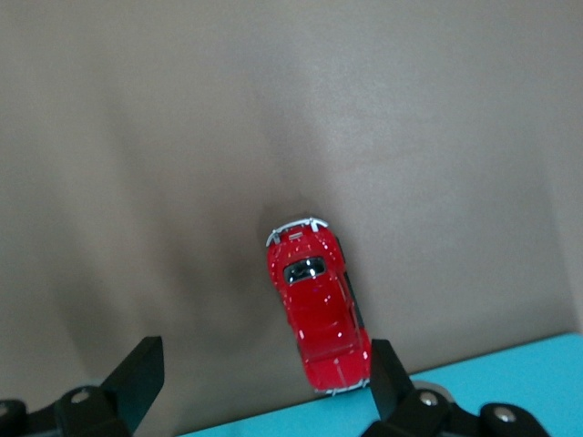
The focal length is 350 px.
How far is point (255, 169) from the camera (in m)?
0.215
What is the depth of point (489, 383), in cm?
19.9
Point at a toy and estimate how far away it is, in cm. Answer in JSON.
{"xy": [306, 266], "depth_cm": 20.0}
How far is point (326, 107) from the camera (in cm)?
20.7
